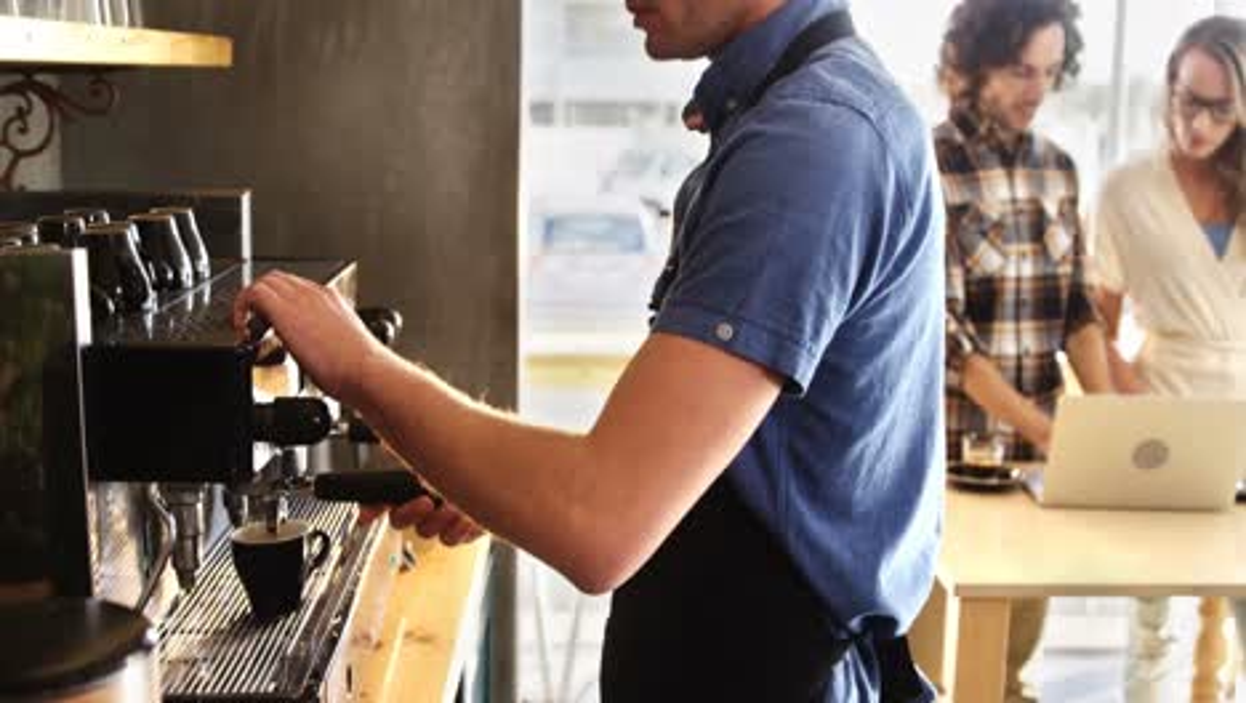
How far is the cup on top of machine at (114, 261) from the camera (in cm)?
128.6
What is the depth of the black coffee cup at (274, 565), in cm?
133.8
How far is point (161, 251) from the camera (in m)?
1.42
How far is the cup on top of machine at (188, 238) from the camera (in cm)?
152.1
